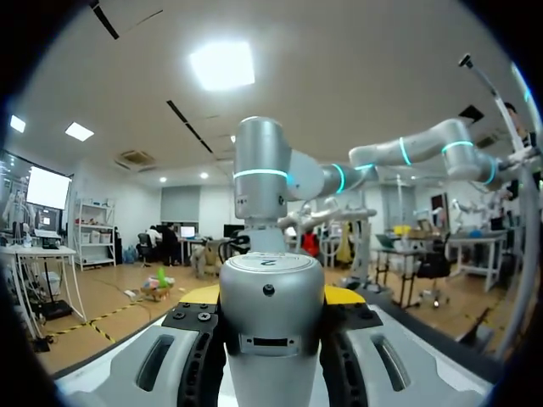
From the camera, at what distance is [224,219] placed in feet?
15.928

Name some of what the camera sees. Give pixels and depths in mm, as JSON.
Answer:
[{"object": "probe", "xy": [271, 331], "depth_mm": 64}]

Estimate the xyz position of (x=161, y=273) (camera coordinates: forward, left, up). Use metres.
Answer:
(2.018, 1.579, -0.888)

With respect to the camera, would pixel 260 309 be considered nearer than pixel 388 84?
Yes

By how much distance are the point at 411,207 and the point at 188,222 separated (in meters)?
6.269

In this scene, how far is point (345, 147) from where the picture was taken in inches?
130.24

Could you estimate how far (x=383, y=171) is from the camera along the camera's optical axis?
13.109ft

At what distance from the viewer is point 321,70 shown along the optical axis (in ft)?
4.907

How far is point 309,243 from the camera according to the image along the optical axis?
417.0 centimetres

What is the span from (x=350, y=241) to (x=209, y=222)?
376.4 cm

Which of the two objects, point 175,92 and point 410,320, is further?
point 175,92

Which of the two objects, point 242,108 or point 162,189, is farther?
point 162,189

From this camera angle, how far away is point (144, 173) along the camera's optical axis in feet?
13.003

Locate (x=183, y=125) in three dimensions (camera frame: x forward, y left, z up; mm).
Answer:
(2354, 1454, 1339)

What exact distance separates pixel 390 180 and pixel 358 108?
3.018 m

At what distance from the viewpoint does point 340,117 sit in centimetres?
234.6

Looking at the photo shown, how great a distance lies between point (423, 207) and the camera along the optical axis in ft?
12.527

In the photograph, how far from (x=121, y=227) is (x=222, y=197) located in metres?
3.089
